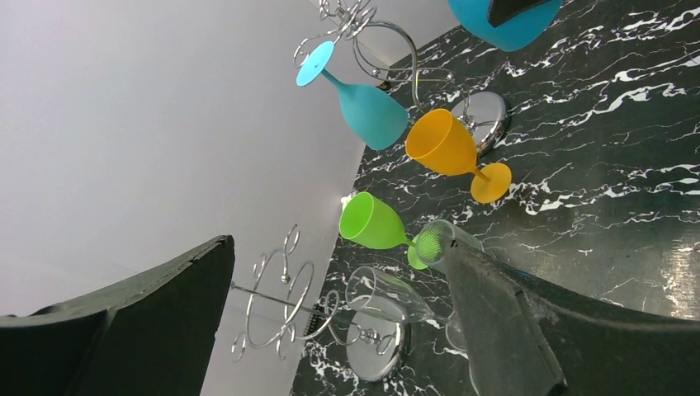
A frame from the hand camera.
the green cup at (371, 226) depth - 54.8cm
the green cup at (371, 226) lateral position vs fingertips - 4.4cm right
